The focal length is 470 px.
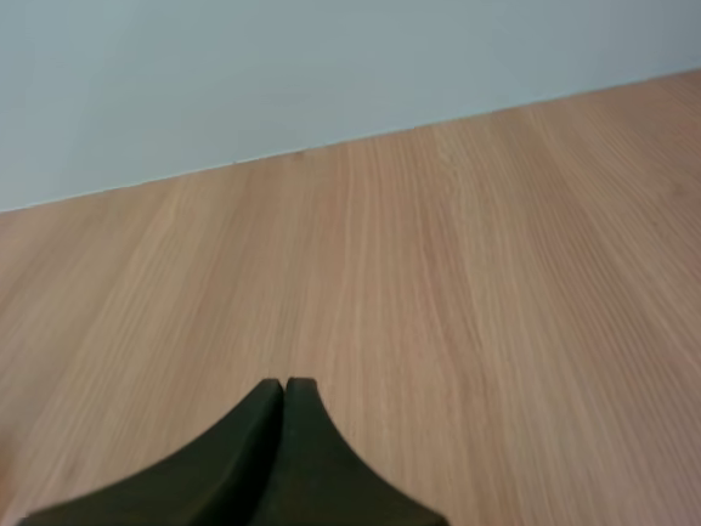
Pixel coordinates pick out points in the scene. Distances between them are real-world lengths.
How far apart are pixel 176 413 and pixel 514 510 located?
18.0 cm

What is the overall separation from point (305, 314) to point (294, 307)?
1.0 centimetres

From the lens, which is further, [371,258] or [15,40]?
[15,40]

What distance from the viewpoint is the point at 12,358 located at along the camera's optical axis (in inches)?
12.91

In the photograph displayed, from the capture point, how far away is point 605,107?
1.331 ft

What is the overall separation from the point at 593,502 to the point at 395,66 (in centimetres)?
36.4

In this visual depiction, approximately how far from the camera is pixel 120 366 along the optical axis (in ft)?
0.981

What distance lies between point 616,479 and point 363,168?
302mm

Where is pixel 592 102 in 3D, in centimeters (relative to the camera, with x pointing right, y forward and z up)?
(21.2, 41.6, 14.1)

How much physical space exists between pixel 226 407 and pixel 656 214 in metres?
0.284

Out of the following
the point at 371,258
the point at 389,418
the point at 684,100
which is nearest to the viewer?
the point at 389,418

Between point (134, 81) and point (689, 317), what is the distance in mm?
461

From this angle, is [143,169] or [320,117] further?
[143,169]

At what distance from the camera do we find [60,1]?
0.385m

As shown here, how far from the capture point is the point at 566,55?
16.31 inches

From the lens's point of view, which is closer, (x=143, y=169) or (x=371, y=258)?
(x=371, y=258)

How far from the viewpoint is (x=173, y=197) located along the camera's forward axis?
46.2 centimetres

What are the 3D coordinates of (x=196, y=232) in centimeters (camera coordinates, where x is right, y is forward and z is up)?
(-13.3, 40.2, 2.6)

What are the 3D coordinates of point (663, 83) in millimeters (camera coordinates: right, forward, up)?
(271, 413, 156)

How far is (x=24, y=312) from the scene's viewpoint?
0.370 meters

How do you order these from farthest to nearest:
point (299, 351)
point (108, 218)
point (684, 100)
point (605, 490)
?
point (108, 218), point (684, 100), point (299, 351), point (605, 490)

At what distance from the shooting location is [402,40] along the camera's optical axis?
407 millimetres

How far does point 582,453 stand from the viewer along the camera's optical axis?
19.9 centimetres
